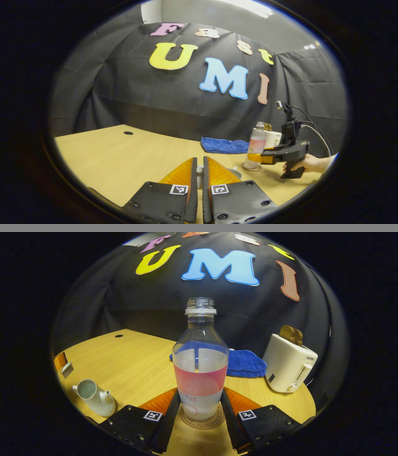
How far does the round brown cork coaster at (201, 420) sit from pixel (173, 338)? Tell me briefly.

The distance is about 0.427 meters.

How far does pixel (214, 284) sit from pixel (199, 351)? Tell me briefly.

The distance is about 0.367 meters.

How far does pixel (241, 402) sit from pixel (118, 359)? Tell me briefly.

The distance is about 0.360 meters.

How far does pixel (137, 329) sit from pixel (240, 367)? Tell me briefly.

The distance is about 0.628 meters.

